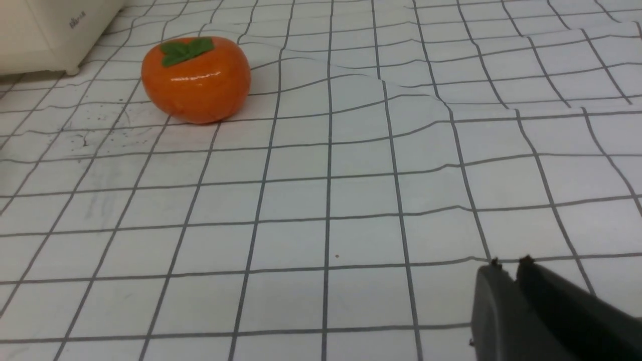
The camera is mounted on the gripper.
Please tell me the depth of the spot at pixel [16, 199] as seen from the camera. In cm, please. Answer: About 34.2 cm from the camera.
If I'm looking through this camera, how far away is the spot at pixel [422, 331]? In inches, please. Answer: 9.1 in, roughly.
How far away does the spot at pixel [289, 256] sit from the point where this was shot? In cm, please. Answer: The depth is 27.5 cm.
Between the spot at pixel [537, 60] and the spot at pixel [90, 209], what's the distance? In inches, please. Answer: Approximately 15.1 in.
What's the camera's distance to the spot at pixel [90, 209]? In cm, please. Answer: I'd say 32.6 cm.
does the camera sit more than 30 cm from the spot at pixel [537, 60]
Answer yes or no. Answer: Yes
